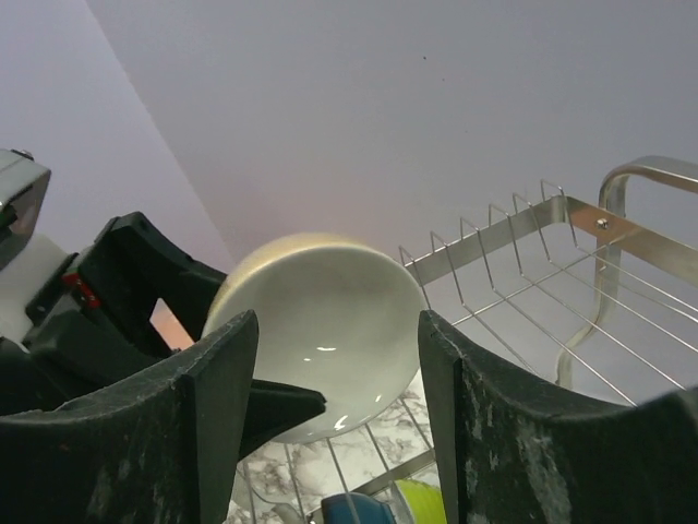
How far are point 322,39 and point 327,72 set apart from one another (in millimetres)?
39

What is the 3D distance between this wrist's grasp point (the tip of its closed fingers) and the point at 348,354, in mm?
83

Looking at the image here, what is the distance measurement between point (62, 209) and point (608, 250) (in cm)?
77.9

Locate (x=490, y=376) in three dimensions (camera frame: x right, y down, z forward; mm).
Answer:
(28, 23, 87)

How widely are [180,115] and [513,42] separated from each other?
58.6 cm

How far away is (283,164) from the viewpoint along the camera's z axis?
2.307ft

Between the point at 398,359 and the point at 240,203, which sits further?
the point at 240,203

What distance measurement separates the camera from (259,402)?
0.197m

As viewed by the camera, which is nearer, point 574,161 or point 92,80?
point 574,161

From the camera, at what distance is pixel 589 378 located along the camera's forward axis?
2.021 feet

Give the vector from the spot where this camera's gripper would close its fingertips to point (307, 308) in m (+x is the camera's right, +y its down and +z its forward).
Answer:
(-0.016, 0.002, 0.059)

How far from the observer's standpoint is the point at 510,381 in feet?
0.277

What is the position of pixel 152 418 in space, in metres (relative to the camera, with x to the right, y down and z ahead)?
(-0.035, 0.027, 0.073)

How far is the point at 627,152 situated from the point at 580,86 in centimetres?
8.1

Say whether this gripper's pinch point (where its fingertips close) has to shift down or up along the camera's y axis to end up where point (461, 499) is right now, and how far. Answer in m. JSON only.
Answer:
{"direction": "down", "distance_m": 0.030}

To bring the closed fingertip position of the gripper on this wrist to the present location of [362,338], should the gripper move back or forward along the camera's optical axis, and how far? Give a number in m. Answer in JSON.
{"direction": "forward", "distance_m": 0.076}

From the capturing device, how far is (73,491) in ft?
0.188

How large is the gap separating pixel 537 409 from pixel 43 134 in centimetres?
82.5

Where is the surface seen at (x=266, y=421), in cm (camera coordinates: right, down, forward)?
(-4.1, 7.5, 20.3)

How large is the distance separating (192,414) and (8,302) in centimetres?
12.8

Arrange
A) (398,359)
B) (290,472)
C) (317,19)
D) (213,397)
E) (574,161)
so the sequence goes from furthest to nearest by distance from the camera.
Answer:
(290,472) → (317,19) → (574,161) → (398,359) → (213,397)

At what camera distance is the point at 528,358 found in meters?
0.663

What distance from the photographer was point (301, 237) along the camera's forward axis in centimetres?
20.2

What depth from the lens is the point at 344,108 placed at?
22.71 inches

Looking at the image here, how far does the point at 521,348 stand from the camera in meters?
0.658

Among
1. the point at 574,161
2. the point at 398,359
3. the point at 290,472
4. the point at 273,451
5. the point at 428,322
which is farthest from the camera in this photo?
the point at 273,451
